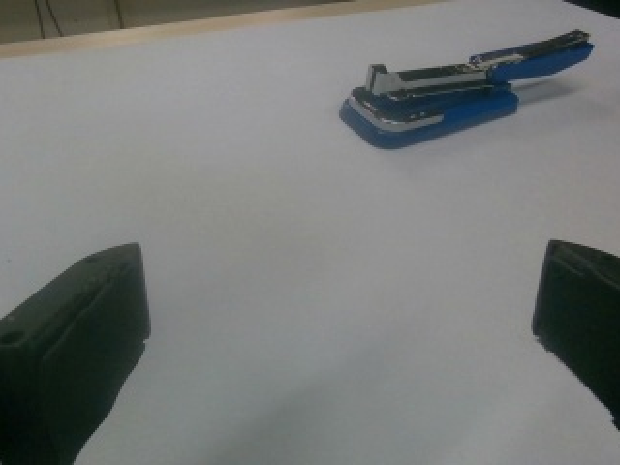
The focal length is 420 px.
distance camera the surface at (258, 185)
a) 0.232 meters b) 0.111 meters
a
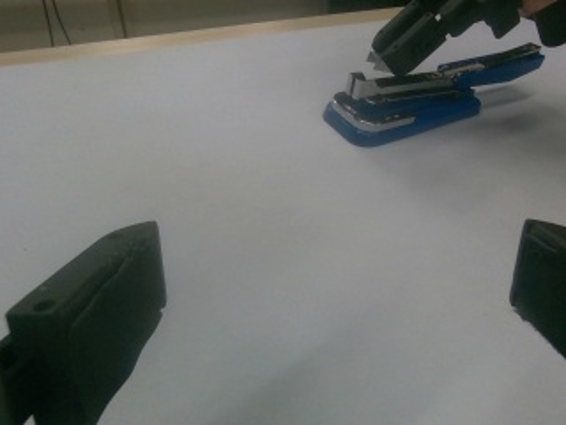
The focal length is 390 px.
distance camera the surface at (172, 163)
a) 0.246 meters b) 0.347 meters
a
